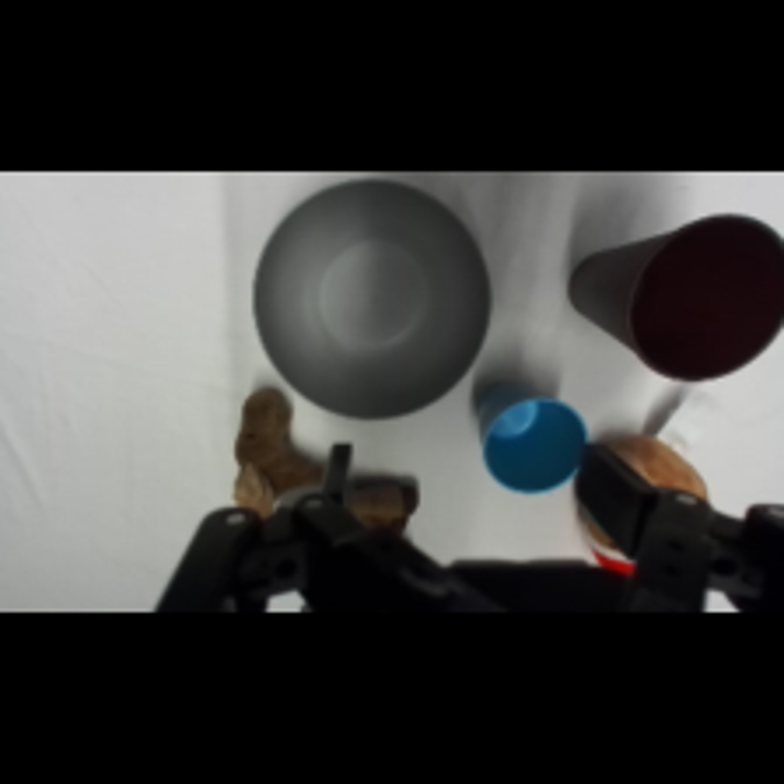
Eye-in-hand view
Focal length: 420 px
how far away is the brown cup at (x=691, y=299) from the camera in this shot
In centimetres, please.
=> 30.2
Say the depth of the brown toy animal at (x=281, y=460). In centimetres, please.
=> 37.6
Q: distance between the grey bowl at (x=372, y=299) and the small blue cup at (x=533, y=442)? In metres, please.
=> 0.191
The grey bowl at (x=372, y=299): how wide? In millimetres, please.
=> 174
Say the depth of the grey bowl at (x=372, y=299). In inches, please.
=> 14.3
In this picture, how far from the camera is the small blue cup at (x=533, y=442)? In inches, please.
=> 14.9
